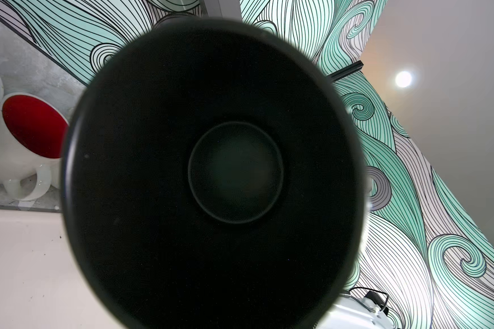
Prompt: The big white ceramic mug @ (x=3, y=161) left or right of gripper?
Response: left

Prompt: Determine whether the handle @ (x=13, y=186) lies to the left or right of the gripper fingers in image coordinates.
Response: left

